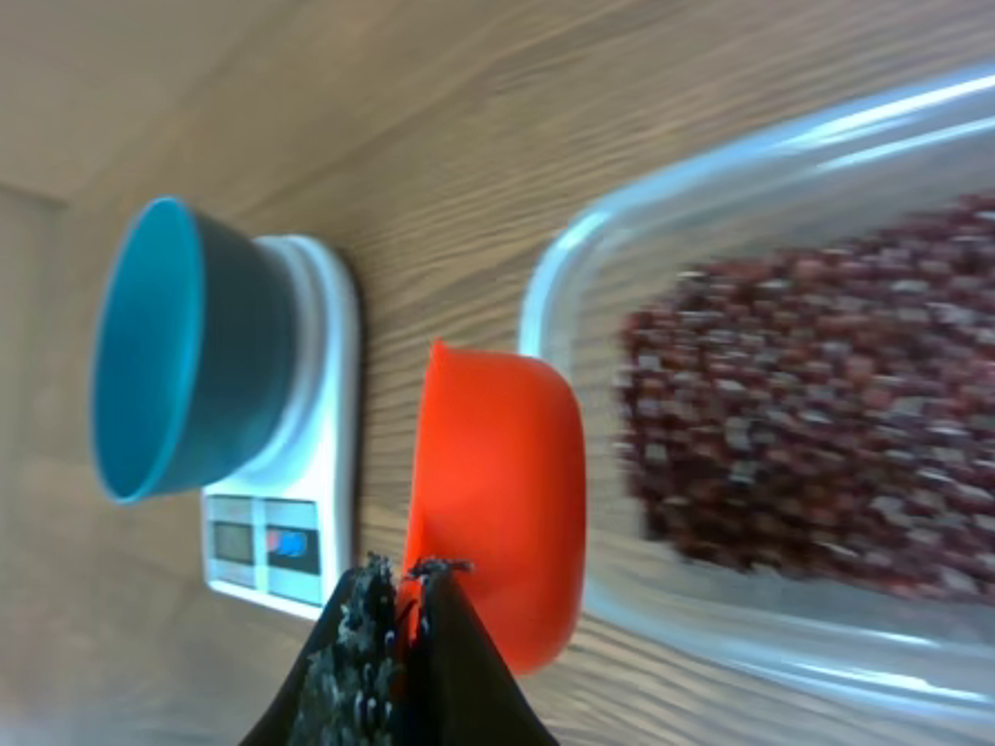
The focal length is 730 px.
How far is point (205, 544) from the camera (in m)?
0.484
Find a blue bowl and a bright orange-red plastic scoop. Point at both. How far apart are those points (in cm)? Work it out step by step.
Blue bowl: at (165, 370), depth: about 47.2 cm
Bright orange-red plastic scoop: at (497, 493), depth: about 12.2 cm
Gap in the image plane: about 17.9 cm
Depth gap = 47.2 - 12.2 = 35.0 cm
Straight-line distance = sqrt(gap in the image plane^2 + depth gap^2) = sqrt(17.9^2 + 35.0^2) = 39.3 cm
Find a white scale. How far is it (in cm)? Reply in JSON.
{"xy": [279, 504], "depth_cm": 41.2}
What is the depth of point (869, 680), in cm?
19.5
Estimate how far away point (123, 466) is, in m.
0.421
